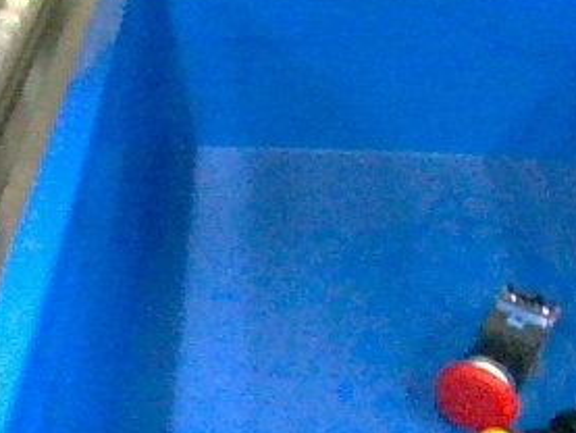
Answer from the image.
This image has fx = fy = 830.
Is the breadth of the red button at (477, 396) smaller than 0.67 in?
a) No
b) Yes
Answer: a
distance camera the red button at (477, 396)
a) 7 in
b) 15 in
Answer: b
